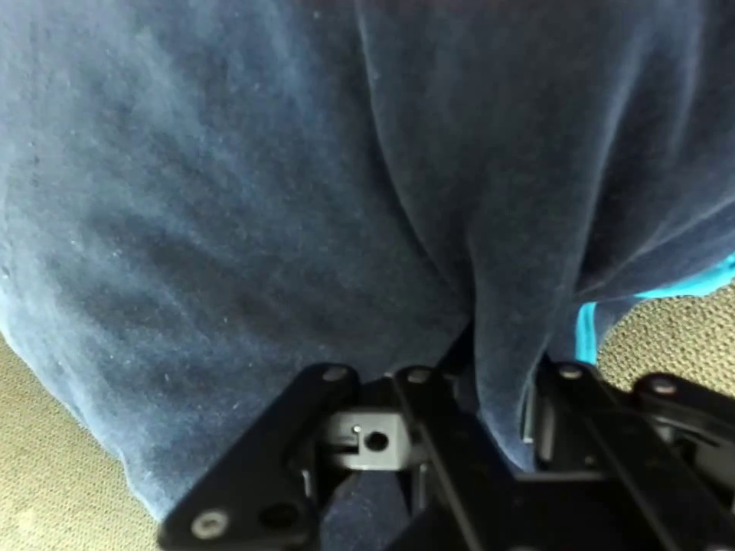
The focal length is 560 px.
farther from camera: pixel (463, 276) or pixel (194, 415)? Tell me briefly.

Pixel (194, 415) is the more distant one.

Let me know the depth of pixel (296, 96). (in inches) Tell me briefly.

Depth: 5.9 in.

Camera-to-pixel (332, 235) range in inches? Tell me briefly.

The camera is 6.3 in from pixel (332, 235).

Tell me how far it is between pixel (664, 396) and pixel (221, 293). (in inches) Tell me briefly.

It's about 5.1 in.

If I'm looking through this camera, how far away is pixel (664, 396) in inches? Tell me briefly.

It's roughly 4.5 in from the lens.

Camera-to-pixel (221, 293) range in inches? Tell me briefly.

About 7.1 in.

